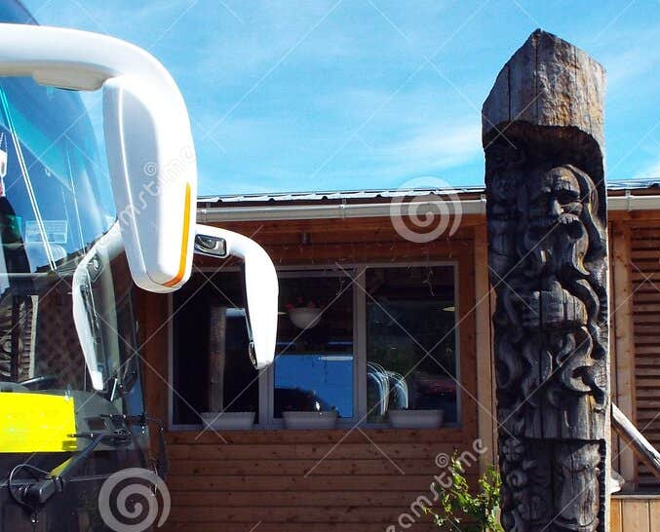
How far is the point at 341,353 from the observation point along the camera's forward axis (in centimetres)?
933

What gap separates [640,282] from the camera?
9667 mm

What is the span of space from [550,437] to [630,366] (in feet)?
11.3

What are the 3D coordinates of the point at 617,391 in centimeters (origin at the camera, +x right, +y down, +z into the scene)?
(242, 106, 887)

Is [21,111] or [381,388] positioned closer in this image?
[21,111]

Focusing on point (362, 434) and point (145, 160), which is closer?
point (145, 160)

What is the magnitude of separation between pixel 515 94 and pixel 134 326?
3.17 metres

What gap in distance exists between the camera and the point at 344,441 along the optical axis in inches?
353

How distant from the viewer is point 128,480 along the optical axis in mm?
3184

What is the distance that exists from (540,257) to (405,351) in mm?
3493

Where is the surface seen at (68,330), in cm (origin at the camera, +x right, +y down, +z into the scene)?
(-74, 19, 294)

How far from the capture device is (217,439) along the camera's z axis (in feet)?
29.6

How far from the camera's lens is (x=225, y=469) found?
896 cm

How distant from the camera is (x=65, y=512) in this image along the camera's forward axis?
2689 millimetres

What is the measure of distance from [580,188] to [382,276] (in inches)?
141

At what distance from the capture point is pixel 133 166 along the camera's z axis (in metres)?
2.29

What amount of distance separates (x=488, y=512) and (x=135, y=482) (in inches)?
159

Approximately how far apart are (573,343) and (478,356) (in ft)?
9.29

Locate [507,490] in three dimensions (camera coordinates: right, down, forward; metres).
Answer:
(1.02, 1.29, 5.95)

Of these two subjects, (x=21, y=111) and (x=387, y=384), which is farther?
(x=387, y=384)

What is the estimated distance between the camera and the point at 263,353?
3.18 m

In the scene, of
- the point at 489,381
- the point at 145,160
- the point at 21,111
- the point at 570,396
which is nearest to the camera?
the point at 145,160

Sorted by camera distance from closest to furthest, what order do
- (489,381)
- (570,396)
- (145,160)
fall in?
(145,160) < (570,396) < (489,381)
